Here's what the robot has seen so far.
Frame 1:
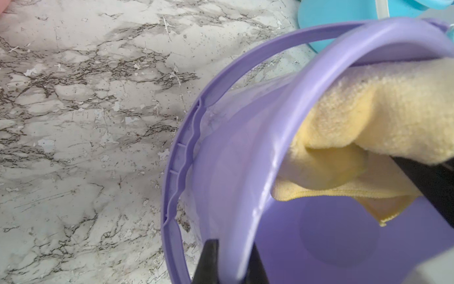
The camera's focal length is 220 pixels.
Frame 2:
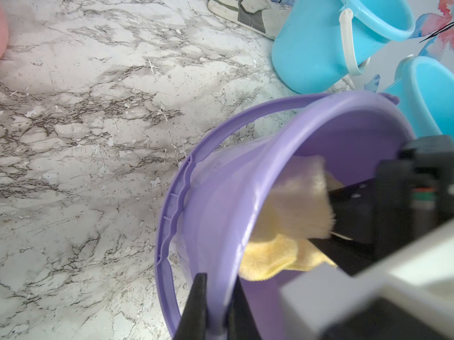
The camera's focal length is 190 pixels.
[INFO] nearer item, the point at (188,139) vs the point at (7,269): the point at (7,269)
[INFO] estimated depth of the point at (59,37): 27.8 cm
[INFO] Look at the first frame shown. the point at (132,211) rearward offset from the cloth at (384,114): 15.2 cm
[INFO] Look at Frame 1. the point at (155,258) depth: 24.7 cm
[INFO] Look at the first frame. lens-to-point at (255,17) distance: 42.1 cm
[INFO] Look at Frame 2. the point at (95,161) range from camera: 24.5 cm
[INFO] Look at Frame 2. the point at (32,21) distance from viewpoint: 26.8 cm
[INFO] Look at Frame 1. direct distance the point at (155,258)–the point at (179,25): 31.4 cm
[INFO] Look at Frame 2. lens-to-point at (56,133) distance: 23.5 cm
